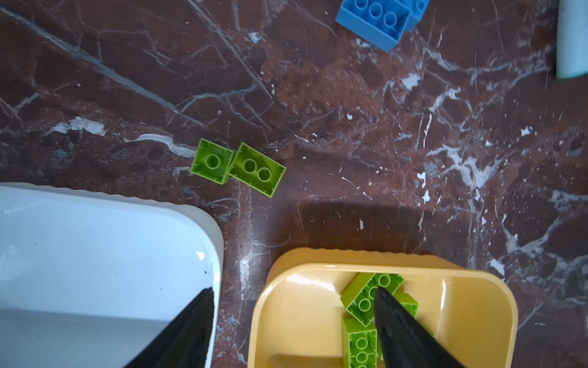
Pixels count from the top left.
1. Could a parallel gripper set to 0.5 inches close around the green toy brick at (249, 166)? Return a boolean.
False
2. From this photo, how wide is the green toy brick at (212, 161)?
1.3 inches.
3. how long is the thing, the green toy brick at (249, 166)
1.9 inches.
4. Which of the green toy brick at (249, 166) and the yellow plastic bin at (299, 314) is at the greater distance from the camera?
The yellow plastic bin.
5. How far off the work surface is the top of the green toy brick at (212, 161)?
0.9 inches.
